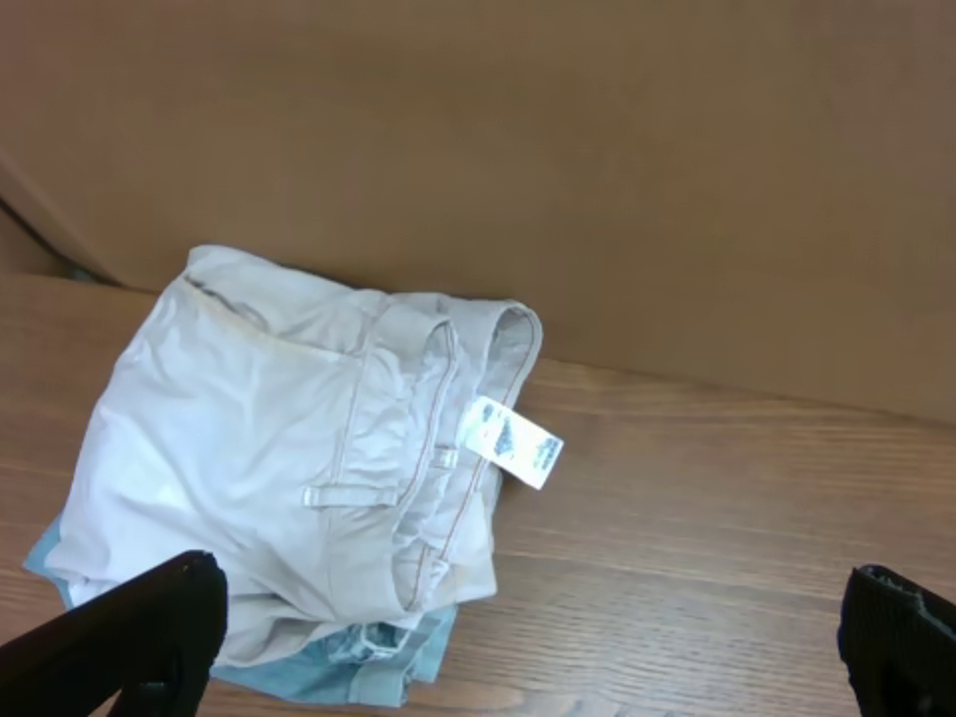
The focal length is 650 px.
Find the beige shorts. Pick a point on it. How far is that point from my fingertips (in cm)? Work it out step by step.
Where the fingertips would meet: at (532, 589), depth ~ 9.5 cm
Beige shorts: at (277, 469), depth ~ 39.7 cm
Ahead = object depth - fingertip depth = 39.7 - 9.5 = 30.2 cm
Right of the fingertips ~ -16.0 cm
Down from the fingertips ~ 3.3 cm
Total distance = sqrt(ahead**2 + right**2 + down**2) = sqrt(30.2**2 + (-16.0)**2 + 3.3**2) = 34.3 cm
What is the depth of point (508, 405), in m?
0.447
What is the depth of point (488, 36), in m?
0.271
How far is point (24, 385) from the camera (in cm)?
50.0
